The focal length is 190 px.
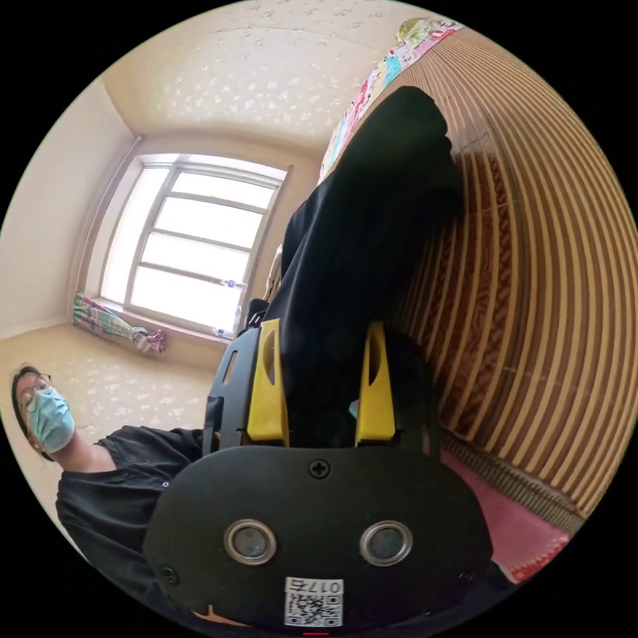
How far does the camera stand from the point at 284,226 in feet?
5.07

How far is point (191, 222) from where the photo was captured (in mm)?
1501

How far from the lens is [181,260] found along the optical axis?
5.057 ft

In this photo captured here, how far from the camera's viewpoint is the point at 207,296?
165.9 centimetres

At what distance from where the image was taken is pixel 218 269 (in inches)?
65.07

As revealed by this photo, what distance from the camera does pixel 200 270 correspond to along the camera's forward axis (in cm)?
160.9

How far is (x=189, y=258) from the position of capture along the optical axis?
1.56 m

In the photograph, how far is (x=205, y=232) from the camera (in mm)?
1559

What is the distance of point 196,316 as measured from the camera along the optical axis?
5.425 feet
